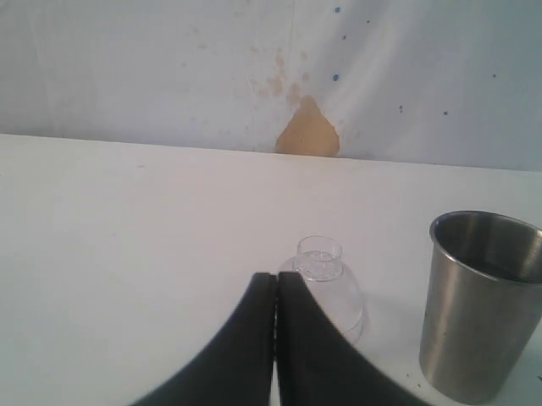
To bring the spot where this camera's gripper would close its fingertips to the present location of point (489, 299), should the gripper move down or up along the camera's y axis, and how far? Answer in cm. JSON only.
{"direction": "down", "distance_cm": 3.8}

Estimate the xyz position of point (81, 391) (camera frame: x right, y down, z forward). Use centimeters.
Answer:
(-13.6, 15.0, 30.5)

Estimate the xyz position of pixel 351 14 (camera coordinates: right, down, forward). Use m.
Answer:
(0.123, -0.255, 0.631)

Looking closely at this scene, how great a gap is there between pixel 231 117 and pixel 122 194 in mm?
234

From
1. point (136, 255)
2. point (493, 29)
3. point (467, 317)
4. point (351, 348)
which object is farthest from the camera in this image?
point (493, 29)

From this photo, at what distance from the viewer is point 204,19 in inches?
25.37

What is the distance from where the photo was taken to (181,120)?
72.3 centimetres

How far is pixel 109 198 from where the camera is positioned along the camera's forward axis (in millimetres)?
562

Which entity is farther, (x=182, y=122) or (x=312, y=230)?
(x=182, y=122)

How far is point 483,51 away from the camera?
64.5 cm

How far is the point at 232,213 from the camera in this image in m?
0.543

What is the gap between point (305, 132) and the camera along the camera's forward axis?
0.721m

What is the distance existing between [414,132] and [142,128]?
47.0cm

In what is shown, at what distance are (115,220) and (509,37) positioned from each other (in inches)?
24.50

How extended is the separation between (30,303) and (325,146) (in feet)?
1.648

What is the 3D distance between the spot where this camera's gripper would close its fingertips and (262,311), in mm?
29

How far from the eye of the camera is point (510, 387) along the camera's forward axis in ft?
1.045

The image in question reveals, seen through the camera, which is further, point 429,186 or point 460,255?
point 429,186

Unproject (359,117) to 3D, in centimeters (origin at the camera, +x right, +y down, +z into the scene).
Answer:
(15.2, -11.4, 70.4)

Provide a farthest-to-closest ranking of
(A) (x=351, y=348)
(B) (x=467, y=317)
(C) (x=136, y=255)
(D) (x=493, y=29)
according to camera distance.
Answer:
(D) (x=493, y=29), (C) (x=136, y=255), (B) (x=467, y=317), (A) (x=351, y=348)

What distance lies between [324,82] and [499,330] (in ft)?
1.609

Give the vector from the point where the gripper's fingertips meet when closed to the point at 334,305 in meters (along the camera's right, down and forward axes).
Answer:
(0.052, 0.068, 0.225)

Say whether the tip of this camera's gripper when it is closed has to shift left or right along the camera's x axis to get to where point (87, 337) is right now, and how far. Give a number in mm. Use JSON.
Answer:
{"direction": "left", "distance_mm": 152}

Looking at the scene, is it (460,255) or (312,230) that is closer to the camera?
(460,255)

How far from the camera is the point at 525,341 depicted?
277mm

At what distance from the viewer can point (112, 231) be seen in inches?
19.38

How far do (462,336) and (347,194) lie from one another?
1.118ft
